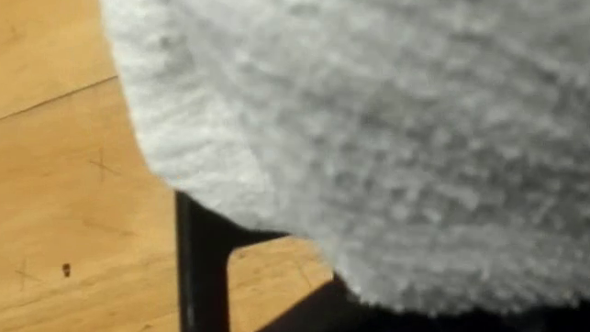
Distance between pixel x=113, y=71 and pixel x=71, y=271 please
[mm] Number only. 92
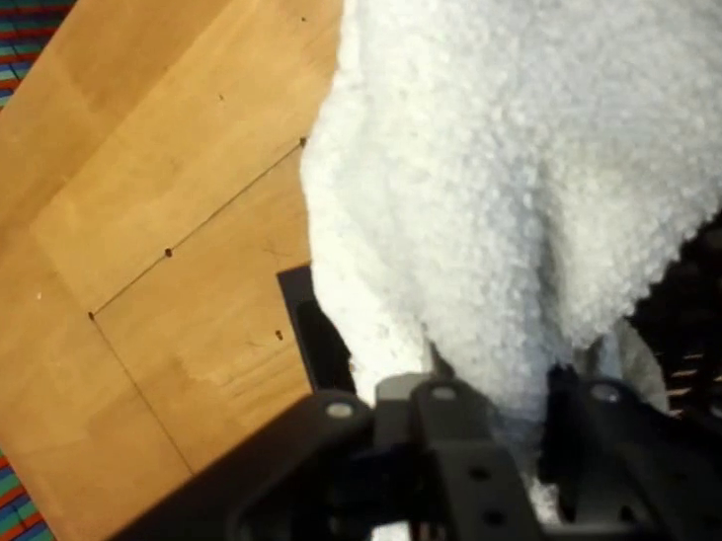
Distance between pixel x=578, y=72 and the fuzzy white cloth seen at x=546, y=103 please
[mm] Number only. 7
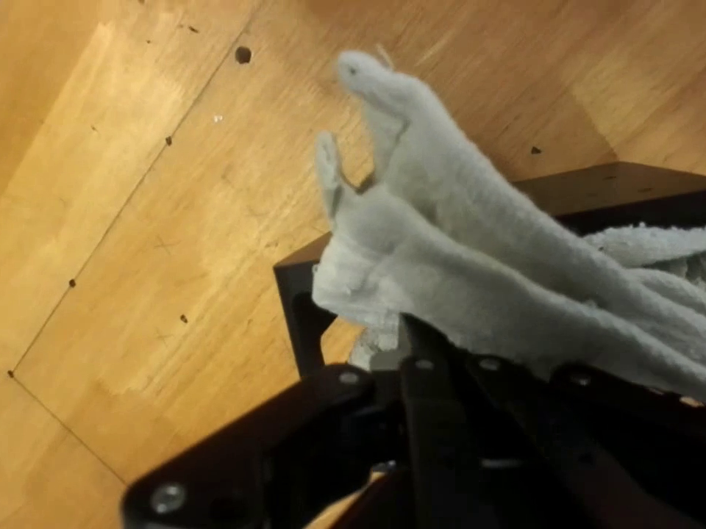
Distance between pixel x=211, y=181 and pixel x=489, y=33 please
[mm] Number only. 173
